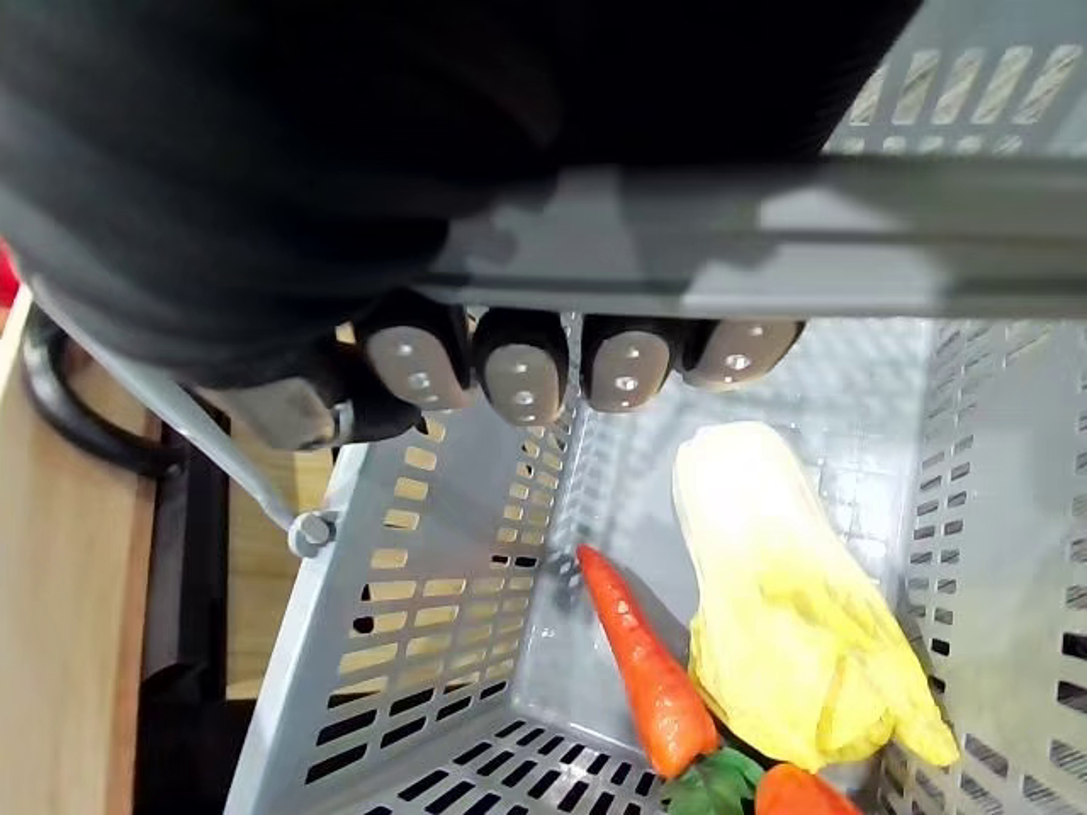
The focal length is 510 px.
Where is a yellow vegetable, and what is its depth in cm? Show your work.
Location: (805, 666)
Edges: (691, 671), (865, 574)
Span in the image = sqrt((865 - 691)**2 + (671 - 574)**2) = 199 px
Actual span ~ 9.6 cm
Depth = focal length * actual span / span in the image = 510 * 9.6 / 199 = 24.6 cm
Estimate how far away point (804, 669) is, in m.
0.226
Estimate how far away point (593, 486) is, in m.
0.320
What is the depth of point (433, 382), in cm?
9.0
